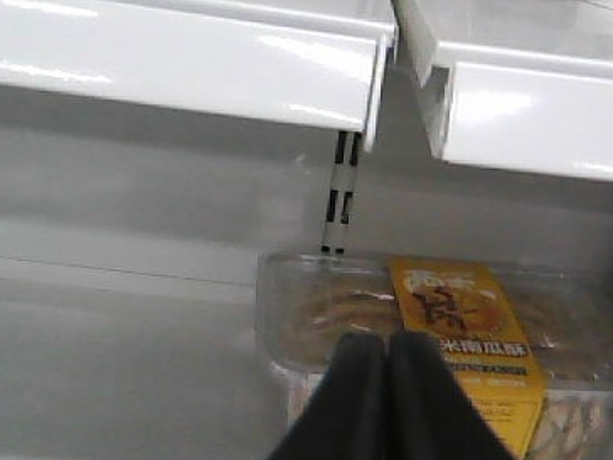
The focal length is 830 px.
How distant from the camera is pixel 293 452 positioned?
8.6 centimetres

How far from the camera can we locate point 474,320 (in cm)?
50.7

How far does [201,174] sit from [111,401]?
183 mm

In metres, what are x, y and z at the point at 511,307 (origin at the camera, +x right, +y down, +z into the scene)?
(0.131, 0.050, 0.528)

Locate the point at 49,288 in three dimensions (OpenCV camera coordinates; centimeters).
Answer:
(-20.1, 4.6, 68.5)

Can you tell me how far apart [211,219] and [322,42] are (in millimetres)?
425

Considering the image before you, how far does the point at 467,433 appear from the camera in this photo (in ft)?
0.290

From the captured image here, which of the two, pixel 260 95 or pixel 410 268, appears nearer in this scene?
pixel 260 95

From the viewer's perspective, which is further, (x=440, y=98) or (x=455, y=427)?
(x=440, y=98)

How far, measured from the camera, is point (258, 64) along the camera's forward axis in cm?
25.2

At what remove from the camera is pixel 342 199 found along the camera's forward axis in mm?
652

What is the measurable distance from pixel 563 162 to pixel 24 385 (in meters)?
0.442

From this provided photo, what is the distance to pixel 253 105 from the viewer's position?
0.831ft

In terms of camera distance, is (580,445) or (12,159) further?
(12,159)

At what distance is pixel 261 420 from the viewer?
553 millimetres

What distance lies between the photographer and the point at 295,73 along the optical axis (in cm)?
25.2

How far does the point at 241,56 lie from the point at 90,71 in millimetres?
45

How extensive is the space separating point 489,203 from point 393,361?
0.555 m

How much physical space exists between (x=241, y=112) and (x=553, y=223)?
44.9 centimetres

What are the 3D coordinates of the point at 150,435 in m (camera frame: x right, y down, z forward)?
(-0.094, 0.126, 0.532)

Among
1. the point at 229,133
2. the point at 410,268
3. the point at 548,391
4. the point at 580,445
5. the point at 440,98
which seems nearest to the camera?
the point at 440,98

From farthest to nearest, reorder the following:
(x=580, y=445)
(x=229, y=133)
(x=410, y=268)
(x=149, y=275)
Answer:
(x=149, y=275), (x=229, y=133), (x=410, y=268), (x=580, y=445)

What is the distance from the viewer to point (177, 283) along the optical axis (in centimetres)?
68.7
